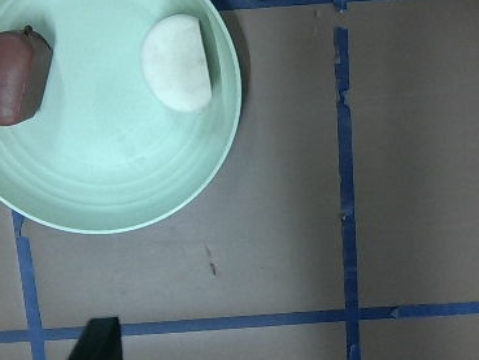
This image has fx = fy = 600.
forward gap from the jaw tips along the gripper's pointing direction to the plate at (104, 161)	273 millimetres
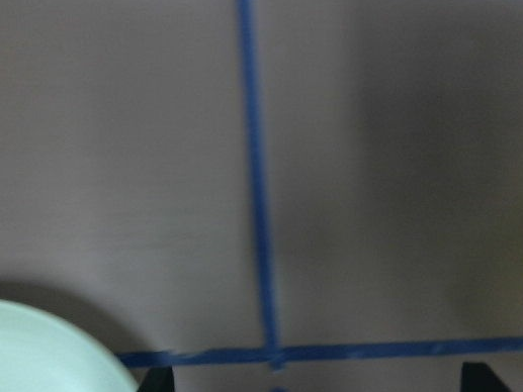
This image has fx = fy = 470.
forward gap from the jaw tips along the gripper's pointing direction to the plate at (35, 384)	107 millimetres
